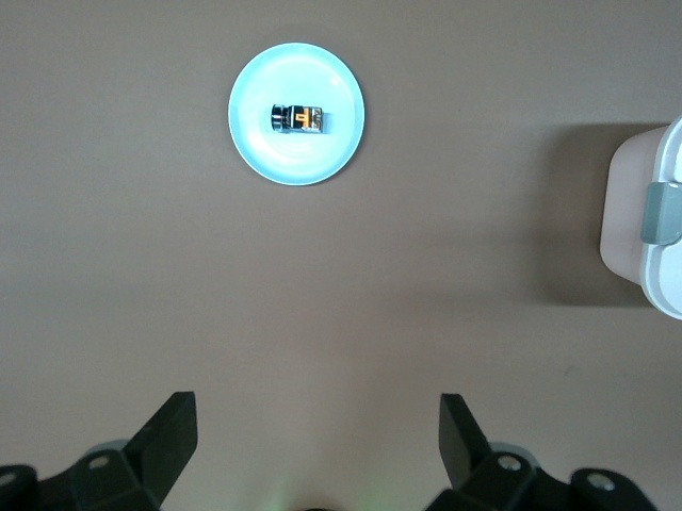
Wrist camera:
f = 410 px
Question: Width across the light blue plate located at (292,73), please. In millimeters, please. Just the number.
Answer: 184

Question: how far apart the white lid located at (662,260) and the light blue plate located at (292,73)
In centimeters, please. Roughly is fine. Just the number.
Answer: 50

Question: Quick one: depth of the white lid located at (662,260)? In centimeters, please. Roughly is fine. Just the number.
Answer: 44

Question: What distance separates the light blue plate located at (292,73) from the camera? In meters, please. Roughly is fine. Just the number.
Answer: 0.56

